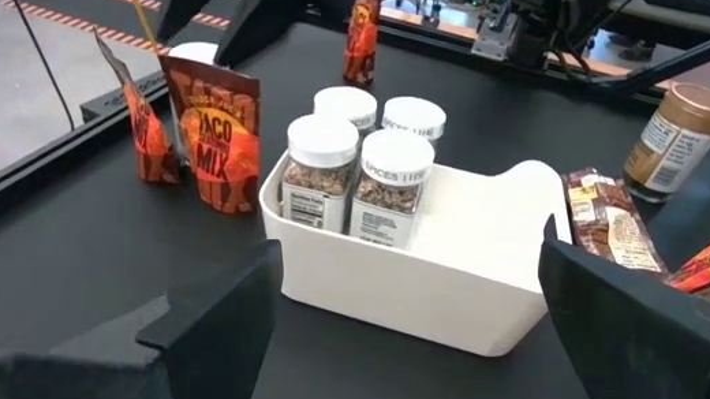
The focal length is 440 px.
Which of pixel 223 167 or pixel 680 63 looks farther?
pixel 680 63

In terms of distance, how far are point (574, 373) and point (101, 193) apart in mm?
395

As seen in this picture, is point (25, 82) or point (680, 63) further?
point (25, 82)

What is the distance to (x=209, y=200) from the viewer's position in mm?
377

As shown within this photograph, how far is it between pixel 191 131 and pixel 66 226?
0.397 ft

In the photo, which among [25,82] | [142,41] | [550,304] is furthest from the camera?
[142,41]

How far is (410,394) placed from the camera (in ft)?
0.91

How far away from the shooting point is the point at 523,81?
649 millimetres

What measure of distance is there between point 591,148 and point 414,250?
1.015 ft

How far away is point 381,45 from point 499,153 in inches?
11.80

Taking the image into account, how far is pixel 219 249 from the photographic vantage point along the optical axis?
34.7cm

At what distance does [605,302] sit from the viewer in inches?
3.13

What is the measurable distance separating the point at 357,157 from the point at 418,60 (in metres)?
0.43

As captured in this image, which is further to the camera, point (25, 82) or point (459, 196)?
point (25, 82)

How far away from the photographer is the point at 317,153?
0.27 m

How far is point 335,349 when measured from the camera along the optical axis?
0.967 ft

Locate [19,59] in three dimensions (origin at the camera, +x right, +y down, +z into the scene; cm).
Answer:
(-181.1, -75.7, 240.2)

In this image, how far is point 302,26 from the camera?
71.0 centimetres

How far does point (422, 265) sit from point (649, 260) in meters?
0.25

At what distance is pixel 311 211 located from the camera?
11.38 inches

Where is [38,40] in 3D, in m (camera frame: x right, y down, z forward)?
(-1.795, -0.904, 2.519)

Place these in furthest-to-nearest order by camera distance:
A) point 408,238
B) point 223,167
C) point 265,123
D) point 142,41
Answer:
point 142,41, point 265,123, point 223,167, point 408,238

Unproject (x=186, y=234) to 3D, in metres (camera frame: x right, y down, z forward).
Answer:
(-0.134, 0.028, 0.356)
